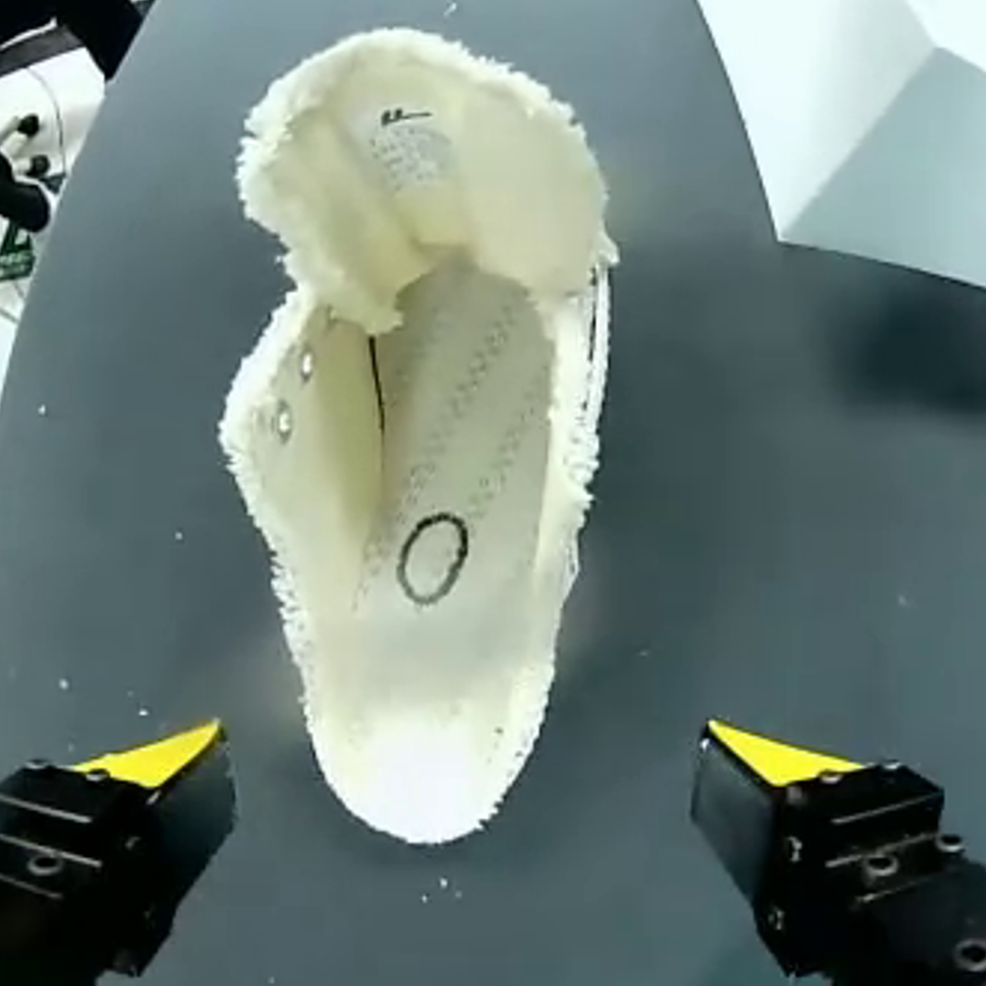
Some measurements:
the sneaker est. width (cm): 8.4
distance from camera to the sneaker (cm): 22.6
